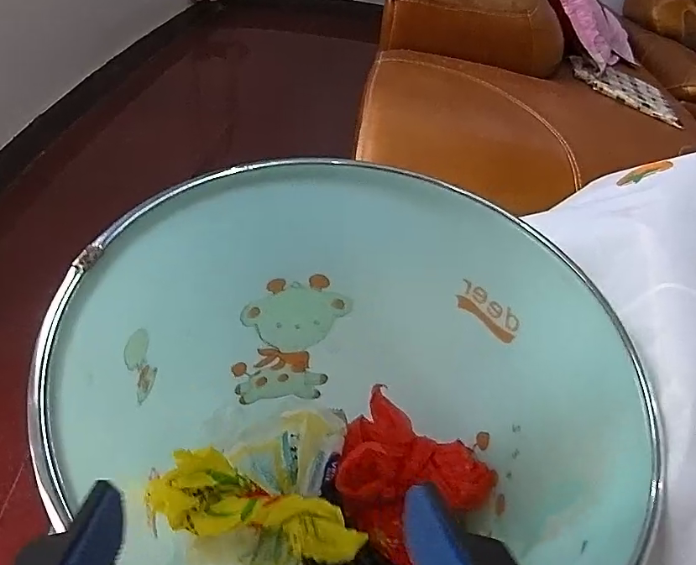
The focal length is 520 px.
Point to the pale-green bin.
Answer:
(557, 279)

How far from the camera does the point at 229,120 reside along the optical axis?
5.006ft

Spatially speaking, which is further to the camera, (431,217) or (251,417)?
(251,417)

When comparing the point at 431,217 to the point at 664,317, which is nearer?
the point at 664,317

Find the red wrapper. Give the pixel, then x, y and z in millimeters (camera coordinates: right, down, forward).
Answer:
(399, 465), at (29, 97, 266)

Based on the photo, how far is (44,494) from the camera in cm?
10.8

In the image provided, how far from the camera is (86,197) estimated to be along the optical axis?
116.7 cm

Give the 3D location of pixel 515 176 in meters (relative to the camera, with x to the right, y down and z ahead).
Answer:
(0.263, -0.168, 0.770)

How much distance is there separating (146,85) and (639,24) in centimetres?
215.9

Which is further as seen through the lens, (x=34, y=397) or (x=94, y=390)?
(x=94, y=390)

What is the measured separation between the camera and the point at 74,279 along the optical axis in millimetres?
163

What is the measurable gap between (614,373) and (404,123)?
26.46 inches

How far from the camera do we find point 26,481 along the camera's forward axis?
2.110ft

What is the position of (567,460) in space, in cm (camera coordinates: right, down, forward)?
(10.0, 7.4, 20.6)

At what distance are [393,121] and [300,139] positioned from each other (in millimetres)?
739

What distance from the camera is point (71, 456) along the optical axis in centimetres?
12.6

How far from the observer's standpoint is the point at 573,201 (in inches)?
13.89

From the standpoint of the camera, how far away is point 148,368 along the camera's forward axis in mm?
222

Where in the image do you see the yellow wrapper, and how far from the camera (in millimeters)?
(254,510), 218 millimeters

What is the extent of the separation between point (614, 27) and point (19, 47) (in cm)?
185.4
